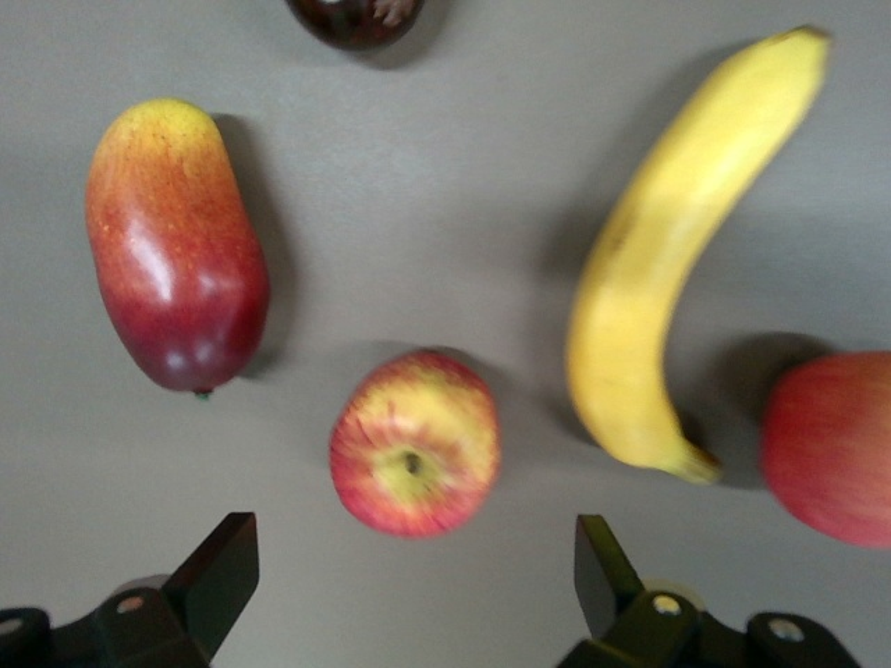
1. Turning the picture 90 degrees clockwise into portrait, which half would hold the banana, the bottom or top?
bottom
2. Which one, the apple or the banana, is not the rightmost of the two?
the apple
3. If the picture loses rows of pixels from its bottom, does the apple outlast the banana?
no
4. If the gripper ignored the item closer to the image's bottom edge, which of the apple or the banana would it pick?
the banana
